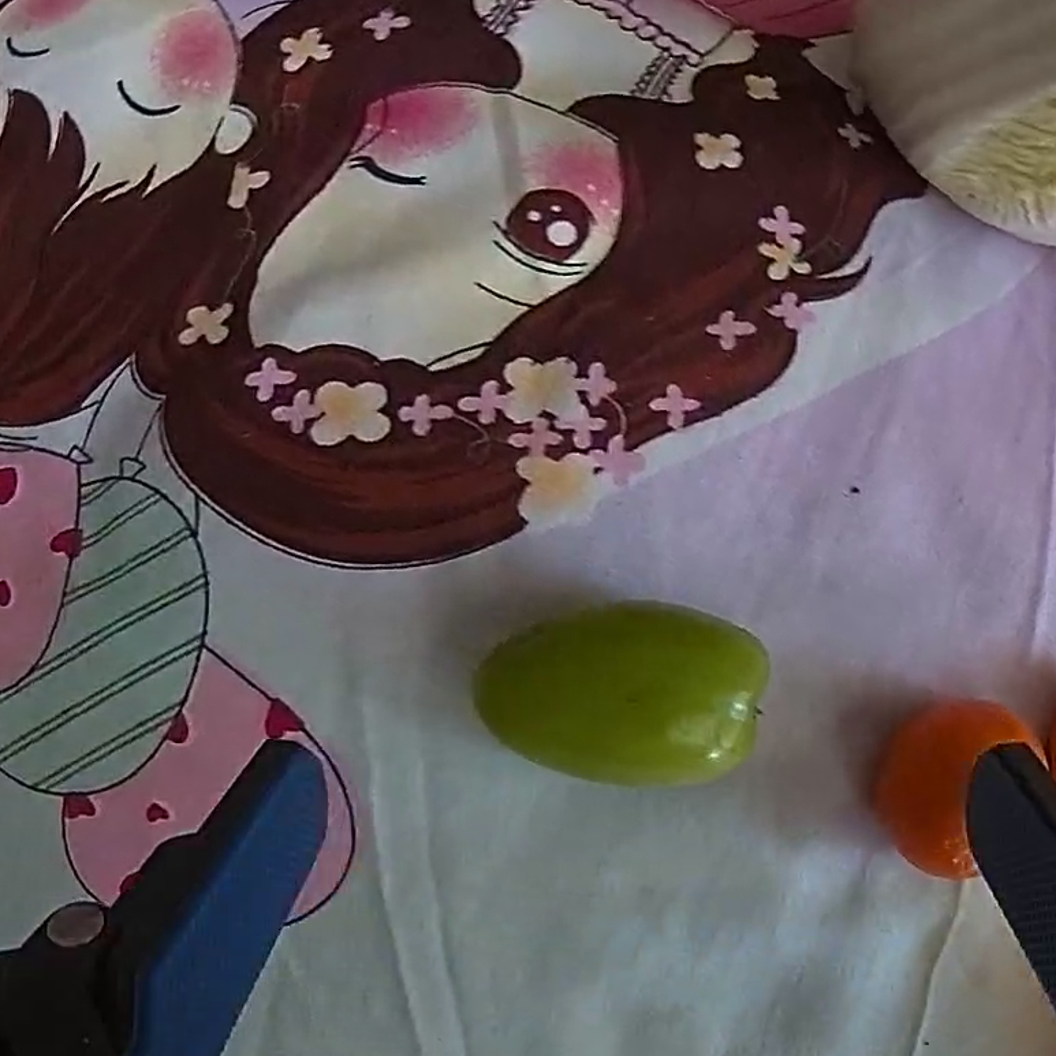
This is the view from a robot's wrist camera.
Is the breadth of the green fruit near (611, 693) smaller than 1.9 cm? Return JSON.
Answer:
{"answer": false}
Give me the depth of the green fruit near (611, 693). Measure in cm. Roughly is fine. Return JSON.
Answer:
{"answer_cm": 15}
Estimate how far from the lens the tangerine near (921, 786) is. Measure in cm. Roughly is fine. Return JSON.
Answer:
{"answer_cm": 16}
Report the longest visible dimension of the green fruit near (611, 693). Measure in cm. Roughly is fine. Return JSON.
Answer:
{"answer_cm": 5}
